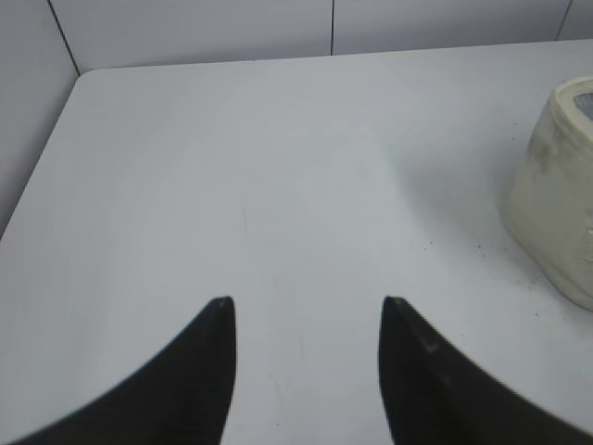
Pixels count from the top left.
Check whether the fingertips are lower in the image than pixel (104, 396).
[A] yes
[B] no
[B]
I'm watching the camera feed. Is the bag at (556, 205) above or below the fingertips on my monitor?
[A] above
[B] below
[A]
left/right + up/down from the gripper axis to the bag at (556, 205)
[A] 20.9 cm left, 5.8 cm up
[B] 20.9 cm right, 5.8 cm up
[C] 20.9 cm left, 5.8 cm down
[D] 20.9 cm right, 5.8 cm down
[D]
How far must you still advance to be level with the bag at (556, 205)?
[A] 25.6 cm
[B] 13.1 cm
[A]
